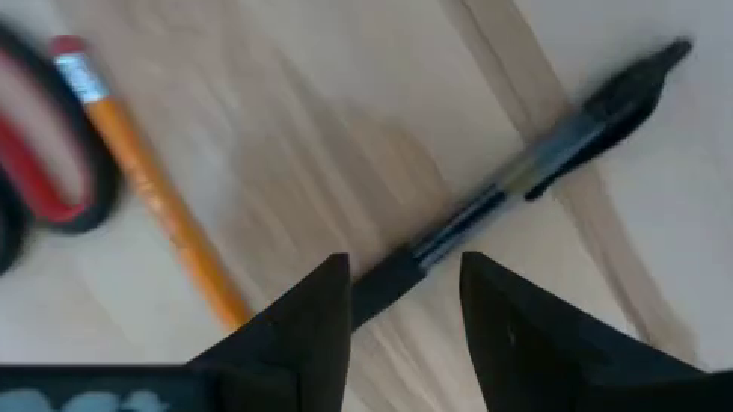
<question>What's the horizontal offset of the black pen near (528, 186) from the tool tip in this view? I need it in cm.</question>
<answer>right: 3.4</answer>
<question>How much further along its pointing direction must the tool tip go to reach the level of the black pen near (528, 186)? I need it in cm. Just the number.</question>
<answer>2.9</answer>
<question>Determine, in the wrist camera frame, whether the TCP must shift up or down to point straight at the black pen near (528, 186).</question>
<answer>up</answer>
